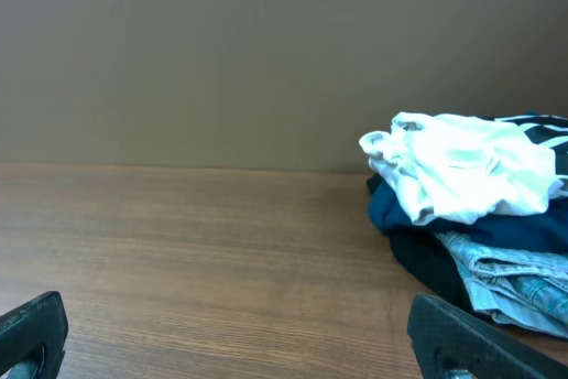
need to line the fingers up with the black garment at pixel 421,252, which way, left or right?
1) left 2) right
2)
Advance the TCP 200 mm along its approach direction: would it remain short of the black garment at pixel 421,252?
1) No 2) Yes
2)
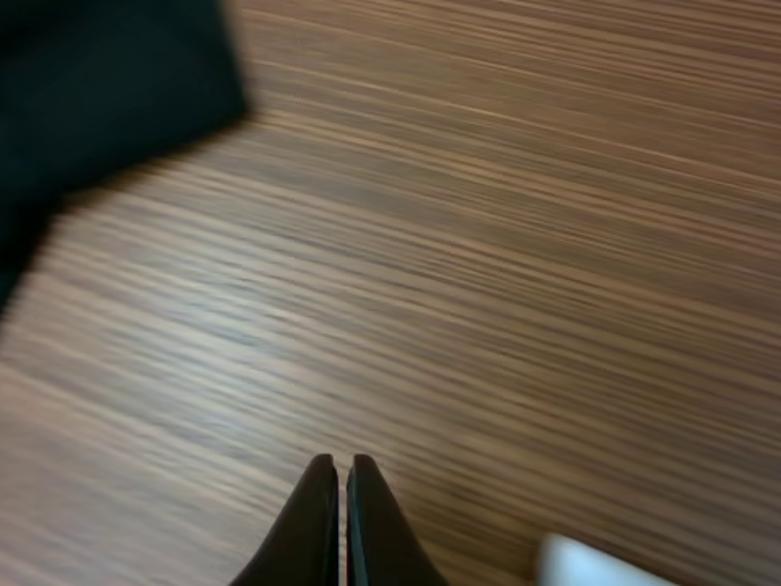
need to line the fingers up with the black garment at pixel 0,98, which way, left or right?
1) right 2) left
2)
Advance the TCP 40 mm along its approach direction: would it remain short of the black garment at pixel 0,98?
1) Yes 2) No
1)
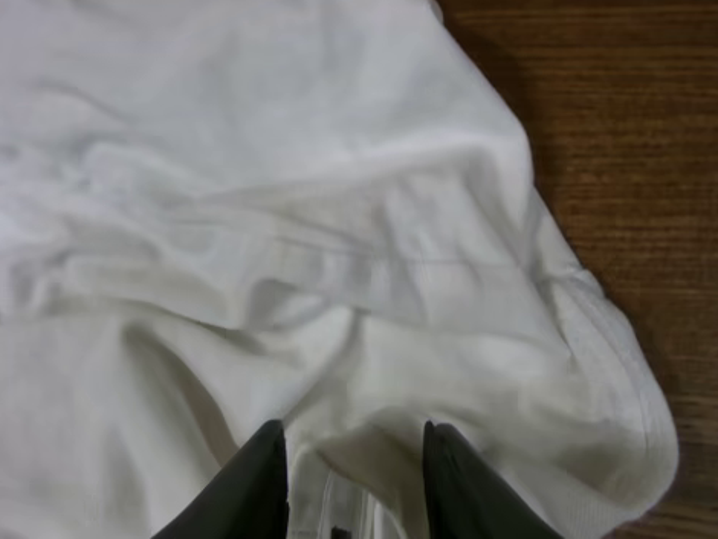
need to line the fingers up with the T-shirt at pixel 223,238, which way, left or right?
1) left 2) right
1)
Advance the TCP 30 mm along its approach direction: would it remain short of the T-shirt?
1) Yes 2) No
1)
